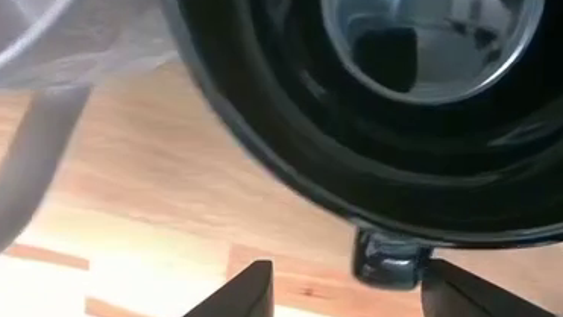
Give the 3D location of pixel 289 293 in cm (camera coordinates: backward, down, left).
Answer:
(-33.1, 9.3, -0.5)

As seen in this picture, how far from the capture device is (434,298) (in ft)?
0.312

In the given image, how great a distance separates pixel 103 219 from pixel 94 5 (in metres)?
0.277

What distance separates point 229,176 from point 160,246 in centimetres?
7.2

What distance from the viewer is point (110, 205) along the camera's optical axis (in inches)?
13.35

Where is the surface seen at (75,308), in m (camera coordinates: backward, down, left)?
(-0.356, 0.110, 0.150)

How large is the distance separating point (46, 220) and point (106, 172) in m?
0.060

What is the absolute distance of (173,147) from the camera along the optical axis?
0.326m

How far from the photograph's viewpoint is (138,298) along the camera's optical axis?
0.347 metres

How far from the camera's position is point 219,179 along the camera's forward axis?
0.325 metres

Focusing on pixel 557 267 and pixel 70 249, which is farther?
pixel 70 249

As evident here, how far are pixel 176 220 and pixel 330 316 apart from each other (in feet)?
0.404

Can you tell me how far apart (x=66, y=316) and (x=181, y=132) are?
0.541ft

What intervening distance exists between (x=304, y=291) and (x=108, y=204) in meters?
0.147

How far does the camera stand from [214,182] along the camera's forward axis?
325mm

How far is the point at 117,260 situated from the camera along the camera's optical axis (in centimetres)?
34.5

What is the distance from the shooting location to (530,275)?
306mm

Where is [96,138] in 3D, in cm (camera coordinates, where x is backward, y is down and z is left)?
(-33.3, -1.3, 12.3)

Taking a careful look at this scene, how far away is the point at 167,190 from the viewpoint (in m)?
0.331
